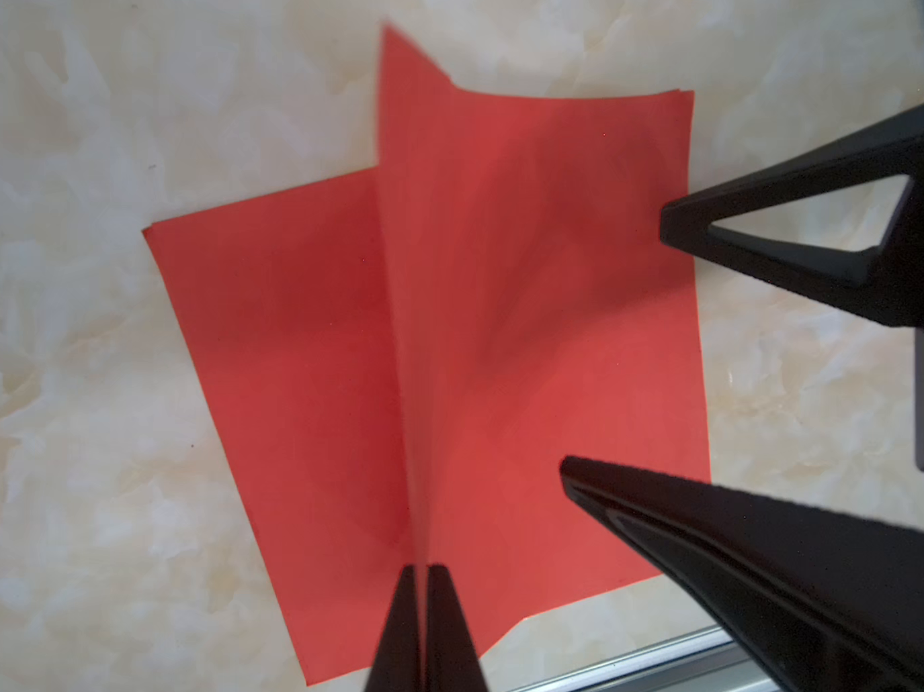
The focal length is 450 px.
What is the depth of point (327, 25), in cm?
14.8
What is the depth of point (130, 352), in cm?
16.4
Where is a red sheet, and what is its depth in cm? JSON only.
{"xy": [529, 356], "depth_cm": 17.6}
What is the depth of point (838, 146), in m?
0.123
